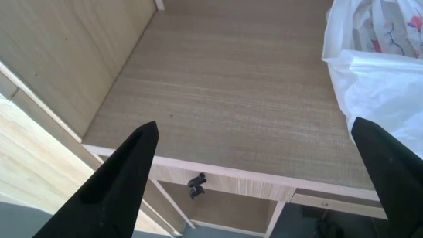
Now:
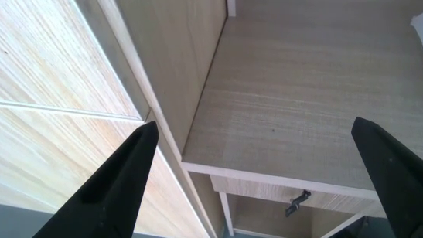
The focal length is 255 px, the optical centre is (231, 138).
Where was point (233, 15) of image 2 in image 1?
[162, 8]
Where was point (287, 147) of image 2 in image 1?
[180, 130]
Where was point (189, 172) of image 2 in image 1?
[98, 155]
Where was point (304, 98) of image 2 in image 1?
[208, 86]
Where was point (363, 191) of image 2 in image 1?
[242, 171]
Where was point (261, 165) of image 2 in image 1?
hidden
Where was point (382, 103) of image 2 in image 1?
[281, 91]
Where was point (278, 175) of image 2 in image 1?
[165, 155]
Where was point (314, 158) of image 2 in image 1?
[203, 141]
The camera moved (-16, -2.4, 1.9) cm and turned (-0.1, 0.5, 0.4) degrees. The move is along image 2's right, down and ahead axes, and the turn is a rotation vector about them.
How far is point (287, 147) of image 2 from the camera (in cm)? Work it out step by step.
Same point in image 1: (180, 130)
Lens distortion: small
With the camera's turn undone = (180, 130) rotated by (0.1, -0.5, -0.4) degrees = (178, 130)
Shift in x = 178 - 287 = -109 px
Pixels from centre = 178 - 231 = -53 px
Depth = (focal length * move right - pixels from centre * move ahead) / shift = (255 * (-16) - (-53) * 1.9) / (-109) = (-4080 - (-100.7)) / (-109) = -3979.3 / (-109) = 36.5 cm
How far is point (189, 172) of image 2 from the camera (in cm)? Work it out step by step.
Same point in image 1: (98, 155)
Lens distortion: small
With the camera's turn undone = (98, 155) rotated by (0.1, -0.5, -0.4) degrees = (95, 156)
Shift in x = 95 - 189 = -94 px
Pixels from centre = 95 - 231 = -136 px
Depth = (focal length * move right - pixels from centre * move ahead) / shift = (255 * (-16) - (-136) * 1.9) / (-94) = (-4080 - (-258.4)) / (-94) = -3821.6 / (-94) = 40.7 cm
